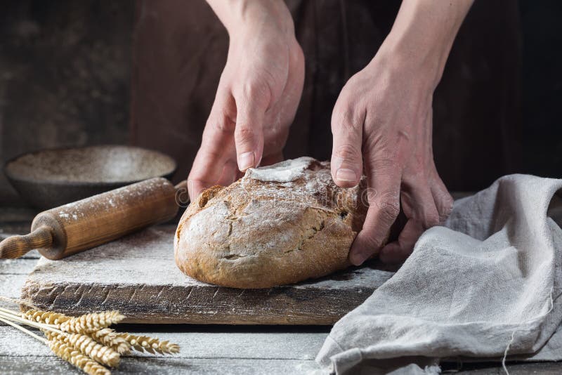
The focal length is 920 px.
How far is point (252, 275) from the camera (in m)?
0.804
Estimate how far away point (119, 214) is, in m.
0.937
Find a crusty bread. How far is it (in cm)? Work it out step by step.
Position in the image: (271, 227)
Edge pixels: (175, 250), (364, 204)
Apparent size = sqrt((364 - 175)^2 + (250 - 204)^2) = 195 px
Real size ≈ 17.5 cm
Distance = focal length * real size / apparent size = 920 * 17.5 / 195 = 82.6 cm
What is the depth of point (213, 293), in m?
0.820
